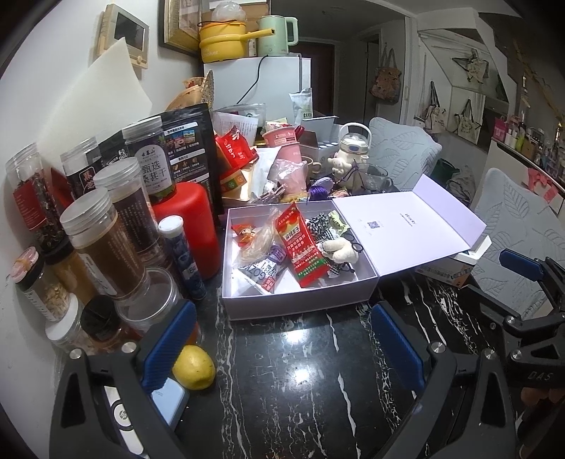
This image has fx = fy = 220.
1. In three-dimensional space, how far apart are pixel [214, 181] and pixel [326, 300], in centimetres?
31.1 centimeters
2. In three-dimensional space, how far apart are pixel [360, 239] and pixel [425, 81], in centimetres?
211.9 centimeters
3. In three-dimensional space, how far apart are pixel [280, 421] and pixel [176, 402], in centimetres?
12.6 centimeters
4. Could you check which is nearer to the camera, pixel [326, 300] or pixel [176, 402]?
pixel [176, 402]
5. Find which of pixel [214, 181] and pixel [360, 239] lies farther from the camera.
pixel [214, 181]
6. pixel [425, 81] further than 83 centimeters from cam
yes
